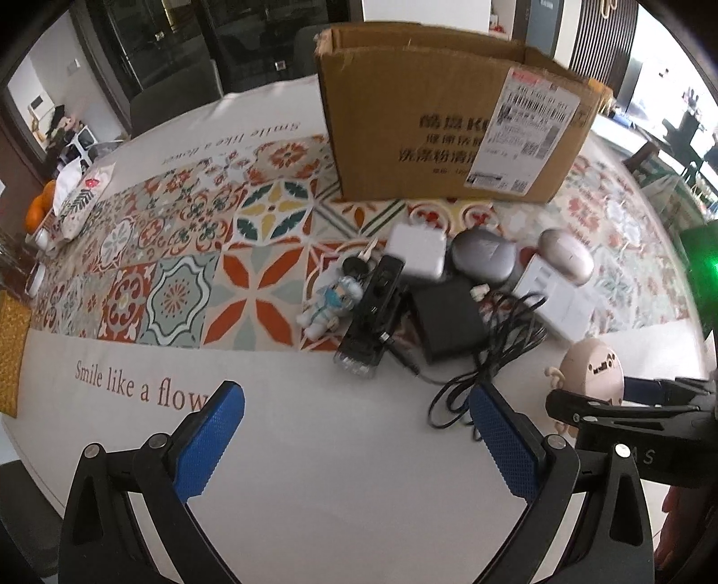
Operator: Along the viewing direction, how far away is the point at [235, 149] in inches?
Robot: 13.1 in.
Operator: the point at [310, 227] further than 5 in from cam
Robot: Yes.
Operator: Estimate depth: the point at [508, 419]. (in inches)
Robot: 3.1 in.
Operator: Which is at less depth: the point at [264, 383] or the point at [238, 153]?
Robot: The point at [264, 383].
